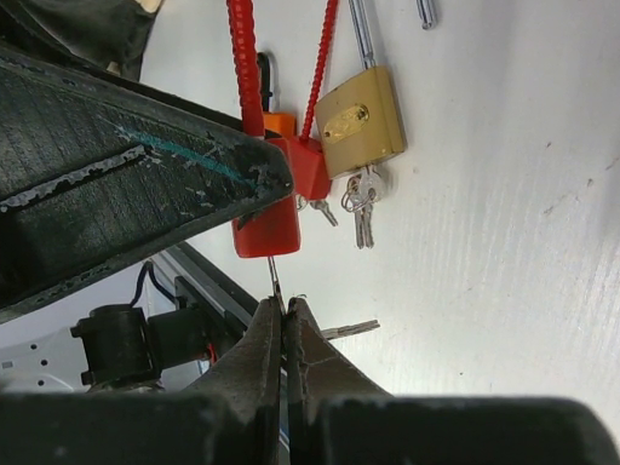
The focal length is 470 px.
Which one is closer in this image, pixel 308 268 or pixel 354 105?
pixel 354 105

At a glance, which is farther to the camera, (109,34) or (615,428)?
(109,34)

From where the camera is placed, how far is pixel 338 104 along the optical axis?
0.260 m

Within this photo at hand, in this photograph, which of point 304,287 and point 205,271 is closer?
point 304,287

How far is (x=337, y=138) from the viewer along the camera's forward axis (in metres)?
0.265

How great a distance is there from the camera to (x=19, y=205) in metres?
0.104

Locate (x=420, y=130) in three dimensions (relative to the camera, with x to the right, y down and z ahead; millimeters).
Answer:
(54, -50, 235)

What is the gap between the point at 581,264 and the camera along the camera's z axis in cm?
17.9

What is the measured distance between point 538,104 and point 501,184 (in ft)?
0.113

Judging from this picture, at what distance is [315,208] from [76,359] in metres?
0.289

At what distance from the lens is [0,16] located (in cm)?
11.8

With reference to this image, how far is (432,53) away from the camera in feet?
0.728

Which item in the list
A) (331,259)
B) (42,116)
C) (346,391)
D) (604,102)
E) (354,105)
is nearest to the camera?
(346,391)

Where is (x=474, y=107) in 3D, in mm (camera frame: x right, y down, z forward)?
(70, -54, 208)

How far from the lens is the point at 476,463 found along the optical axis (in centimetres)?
3.1

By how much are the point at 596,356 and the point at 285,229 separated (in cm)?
13.5

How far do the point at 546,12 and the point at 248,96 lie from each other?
0.380 ft

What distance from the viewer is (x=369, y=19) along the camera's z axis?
25.2 cm

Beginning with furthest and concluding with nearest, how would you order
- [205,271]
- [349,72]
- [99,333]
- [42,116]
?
[205,271] → [99,333] → [349,72] → [42,116]

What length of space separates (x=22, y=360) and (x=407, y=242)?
0.362 m

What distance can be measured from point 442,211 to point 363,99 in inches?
2.73

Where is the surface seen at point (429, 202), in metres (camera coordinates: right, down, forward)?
(0.059, -0.015, 0.238)

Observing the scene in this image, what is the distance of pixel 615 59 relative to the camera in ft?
0.525
